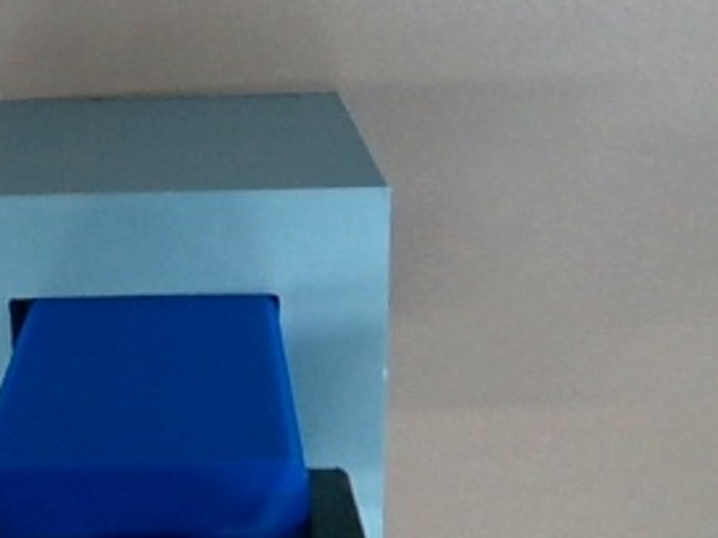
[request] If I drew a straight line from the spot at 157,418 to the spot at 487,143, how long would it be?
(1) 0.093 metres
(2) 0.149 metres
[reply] 2
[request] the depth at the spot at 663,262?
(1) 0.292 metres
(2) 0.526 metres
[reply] 1
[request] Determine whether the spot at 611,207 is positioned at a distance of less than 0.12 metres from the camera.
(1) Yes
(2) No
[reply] 2
